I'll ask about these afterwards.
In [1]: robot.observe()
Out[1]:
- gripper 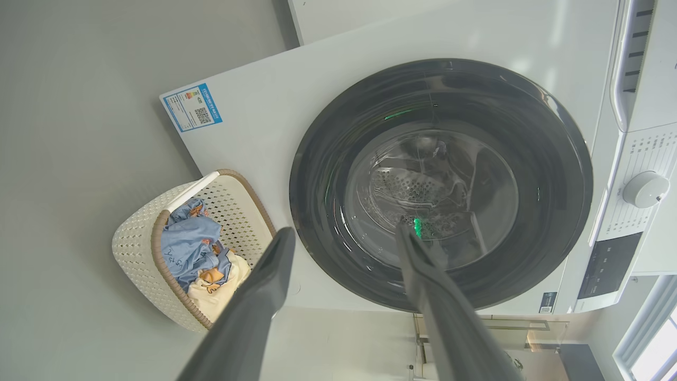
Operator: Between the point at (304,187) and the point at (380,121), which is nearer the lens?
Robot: The point at (380,121) is nearer the lens.
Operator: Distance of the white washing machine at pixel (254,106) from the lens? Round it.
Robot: Approximately 15 inches.
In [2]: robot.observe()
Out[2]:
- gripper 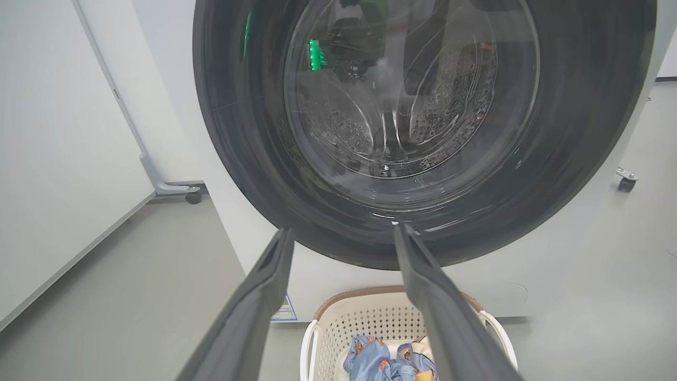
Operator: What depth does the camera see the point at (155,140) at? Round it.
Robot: Somewhere near 41 inches.
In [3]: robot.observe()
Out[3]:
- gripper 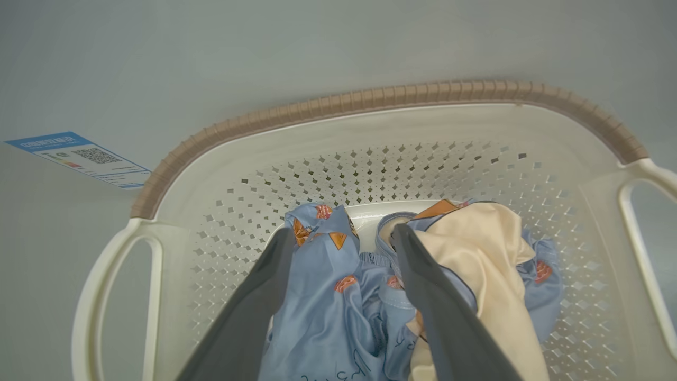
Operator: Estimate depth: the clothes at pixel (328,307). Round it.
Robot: I'd say 6 inches.
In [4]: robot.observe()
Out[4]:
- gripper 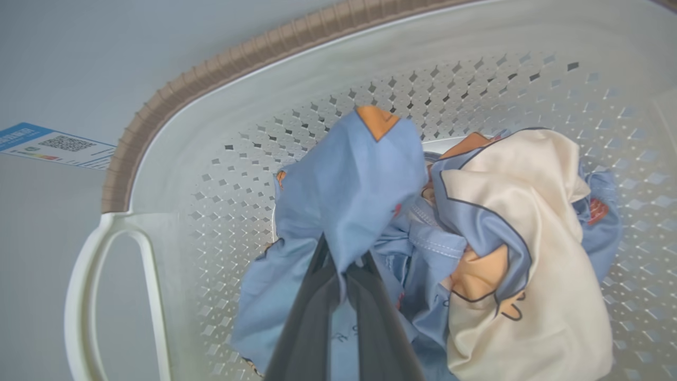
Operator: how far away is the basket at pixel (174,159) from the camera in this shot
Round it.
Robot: I'd say 5 inches.
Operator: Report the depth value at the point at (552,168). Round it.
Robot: About 5 inches from the camera.
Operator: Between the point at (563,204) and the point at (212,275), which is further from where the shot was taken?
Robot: the point at (212,275)
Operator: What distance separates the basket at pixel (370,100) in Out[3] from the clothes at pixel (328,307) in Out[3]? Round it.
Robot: I get 5 inches.
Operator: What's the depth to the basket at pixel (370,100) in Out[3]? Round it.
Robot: It's 6 inches away.
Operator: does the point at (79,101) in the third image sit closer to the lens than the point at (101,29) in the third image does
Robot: No.
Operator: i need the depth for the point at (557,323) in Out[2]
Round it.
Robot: Looks like 21 inches.
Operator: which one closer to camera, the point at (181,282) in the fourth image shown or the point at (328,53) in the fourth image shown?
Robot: That's the point at (328,53) in the fourth image shown.
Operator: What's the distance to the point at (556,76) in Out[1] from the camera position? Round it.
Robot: The depth is 13 inches.
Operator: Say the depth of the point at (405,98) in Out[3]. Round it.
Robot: The camera is 6 inches from the point at (405,98) in Out[3].
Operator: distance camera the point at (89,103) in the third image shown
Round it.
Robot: 6 inches, roughly.
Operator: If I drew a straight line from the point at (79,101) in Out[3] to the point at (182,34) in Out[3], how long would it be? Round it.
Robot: Approximately 3 inches.
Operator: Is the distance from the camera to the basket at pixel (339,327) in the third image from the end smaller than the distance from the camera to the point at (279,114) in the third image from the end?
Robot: No.
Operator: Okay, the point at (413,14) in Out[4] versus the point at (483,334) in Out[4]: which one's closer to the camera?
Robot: The point at (413,14) in Out[4], I think.
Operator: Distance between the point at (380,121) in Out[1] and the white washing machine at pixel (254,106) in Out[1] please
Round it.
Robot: I'd say 8 inches.
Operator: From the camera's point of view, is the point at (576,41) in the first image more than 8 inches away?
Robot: Yes.
